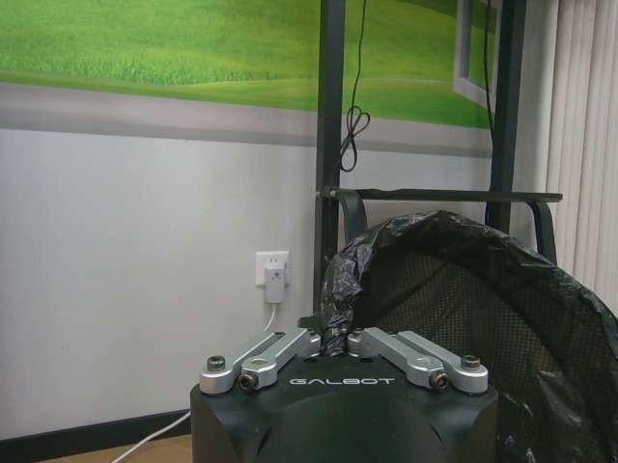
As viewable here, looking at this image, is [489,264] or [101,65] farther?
[101,65]

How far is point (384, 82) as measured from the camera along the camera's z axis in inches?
39.03

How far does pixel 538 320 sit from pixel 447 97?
93.9 centimetres

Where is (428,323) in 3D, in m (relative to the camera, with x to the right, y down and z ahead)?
(0.084, 0.063, 0.274)

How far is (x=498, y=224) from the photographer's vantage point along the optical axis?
102.0 centimetres

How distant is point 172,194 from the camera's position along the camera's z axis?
84.2cm

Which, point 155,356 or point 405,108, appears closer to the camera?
point 155,356

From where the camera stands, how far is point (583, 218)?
3.578ft

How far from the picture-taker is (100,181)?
79.0 cm

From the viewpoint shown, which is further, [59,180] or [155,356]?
[155,356]

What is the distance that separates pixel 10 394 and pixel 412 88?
118.0cm

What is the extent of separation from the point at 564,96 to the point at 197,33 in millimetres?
955

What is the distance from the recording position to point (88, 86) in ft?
2.504

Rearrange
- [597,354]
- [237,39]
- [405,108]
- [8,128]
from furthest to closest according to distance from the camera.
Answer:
[405,108], [237,39], [8,128], [597,354]

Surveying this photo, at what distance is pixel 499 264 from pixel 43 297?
86.1 centimetres

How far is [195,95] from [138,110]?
0.407 ft

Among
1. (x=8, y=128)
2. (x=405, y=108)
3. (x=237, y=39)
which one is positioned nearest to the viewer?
(x=8, y=128)

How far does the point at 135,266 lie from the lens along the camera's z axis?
2.730 feet

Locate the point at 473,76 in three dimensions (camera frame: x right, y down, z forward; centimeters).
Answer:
(46.7, -46.0, 108.7)

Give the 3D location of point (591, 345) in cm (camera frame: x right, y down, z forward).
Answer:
(18.7, 7.3, 25.1)

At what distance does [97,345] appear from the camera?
2.698 feet

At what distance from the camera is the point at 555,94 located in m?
1.016

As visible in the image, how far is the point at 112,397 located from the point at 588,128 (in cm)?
141.5
